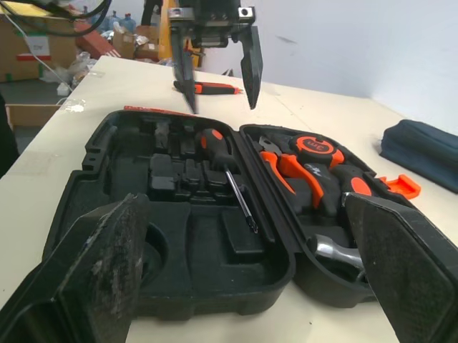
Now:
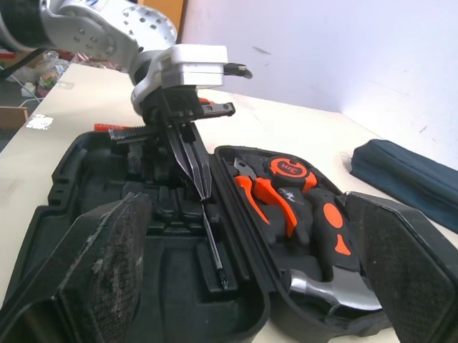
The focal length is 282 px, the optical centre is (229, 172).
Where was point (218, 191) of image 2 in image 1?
[243, 163]
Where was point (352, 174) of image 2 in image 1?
[382, 156]
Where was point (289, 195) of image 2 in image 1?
[315, 170]
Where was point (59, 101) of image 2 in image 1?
[91, 87]
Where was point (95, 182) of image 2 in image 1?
[125, 155]
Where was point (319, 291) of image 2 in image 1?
[346, 256]
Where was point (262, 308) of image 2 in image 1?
[288, 265]
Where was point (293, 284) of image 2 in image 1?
[319, 249]
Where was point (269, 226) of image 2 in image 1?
[295, 197]
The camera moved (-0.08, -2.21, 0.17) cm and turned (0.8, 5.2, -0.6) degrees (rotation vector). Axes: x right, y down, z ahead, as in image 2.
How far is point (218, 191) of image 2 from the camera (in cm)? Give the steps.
In image 1: (243, 163)
Lens distortion: small
Corrected for the turn = (243, 163) rotated by (-0.8, -5.2, 0.6) degrees = (217, 167)
Shift in y = 167 - 191 = -24 px
Pixels from centre = 167 - 172 = -5 px
Depth = (focal length × move down - pixels from centre × move ahead) / shift = (282 × (-2.21) - (-5) × 0.17) / (-24) = (-623.22 - (-0.85)) / (-24) = -622.37 / (-24) = 25.9 cm
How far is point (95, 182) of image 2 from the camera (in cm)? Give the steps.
In image 1: (125, 155)
Lens distortion: small
Corrected for the turn = (125, 155) rotated by (-0.8, -5.2, 0.6) degrees = (95, 157)
Shift in y = 157 - 182 = -25 px
Pixels from centre = 157 - 172 = -15 px
Depth = (focal length × move down - pixels from centre × move ahead) / shift = (282 × (-2.21) - (-15) × 0.17) / (-25) = (-623.22 - (-2.55)) / (-25) = -620.67 / (-25) = 24.8 cm
